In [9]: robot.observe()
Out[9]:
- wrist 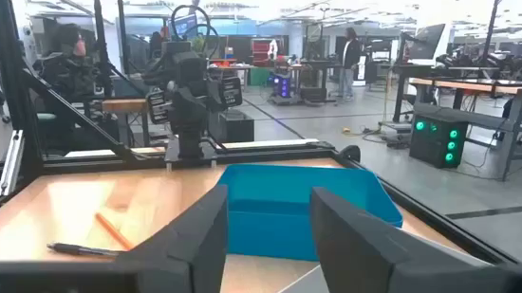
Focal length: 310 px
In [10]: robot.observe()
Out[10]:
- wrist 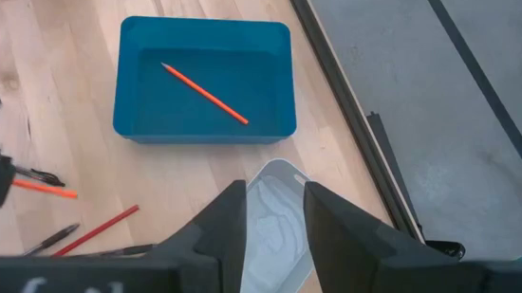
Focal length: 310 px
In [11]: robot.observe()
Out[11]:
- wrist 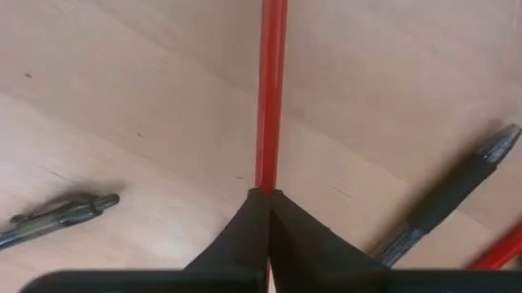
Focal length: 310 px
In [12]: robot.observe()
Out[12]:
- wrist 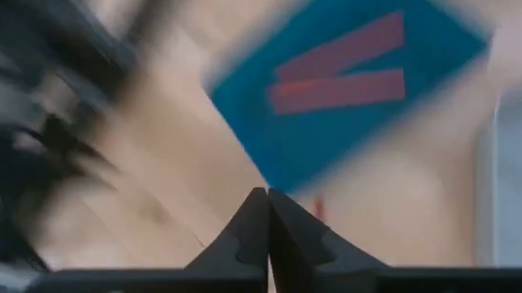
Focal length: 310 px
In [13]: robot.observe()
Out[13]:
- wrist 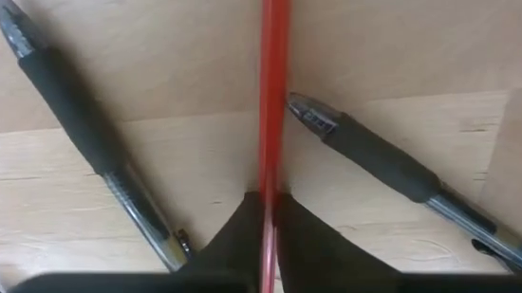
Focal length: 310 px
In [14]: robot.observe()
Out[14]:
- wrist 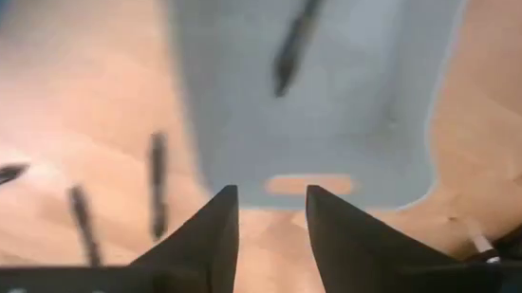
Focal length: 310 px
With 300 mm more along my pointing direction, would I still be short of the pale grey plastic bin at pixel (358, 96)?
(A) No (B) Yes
(A)
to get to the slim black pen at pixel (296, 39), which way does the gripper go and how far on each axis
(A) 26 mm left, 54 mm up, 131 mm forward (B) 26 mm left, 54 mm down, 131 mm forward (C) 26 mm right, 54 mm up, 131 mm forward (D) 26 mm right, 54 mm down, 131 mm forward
(C)
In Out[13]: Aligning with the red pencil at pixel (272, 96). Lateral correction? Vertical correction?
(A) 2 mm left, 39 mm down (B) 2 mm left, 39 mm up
(B)
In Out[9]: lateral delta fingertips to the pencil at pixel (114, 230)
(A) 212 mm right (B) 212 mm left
(B)
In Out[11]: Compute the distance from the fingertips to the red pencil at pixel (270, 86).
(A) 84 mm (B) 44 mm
(B)
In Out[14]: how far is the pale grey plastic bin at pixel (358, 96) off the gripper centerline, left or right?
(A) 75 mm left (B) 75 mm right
(B)
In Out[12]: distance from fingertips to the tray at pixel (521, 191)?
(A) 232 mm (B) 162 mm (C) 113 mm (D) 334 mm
(D)
